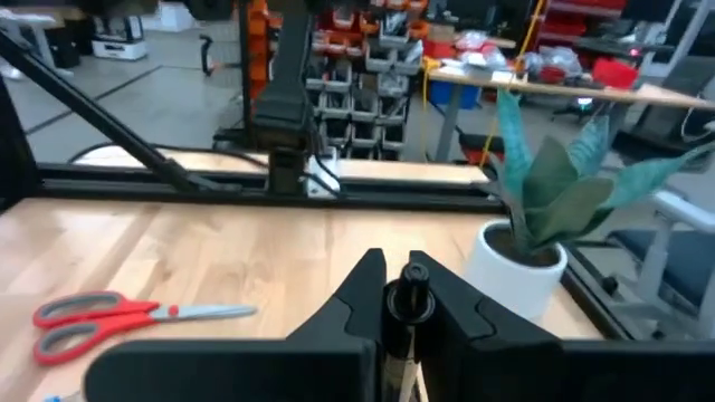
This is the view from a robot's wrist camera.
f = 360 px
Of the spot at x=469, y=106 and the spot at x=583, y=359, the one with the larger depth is the spot at x=469, y=106.
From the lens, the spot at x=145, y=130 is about 2.69 m away.
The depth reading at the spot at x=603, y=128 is 0.37 m.
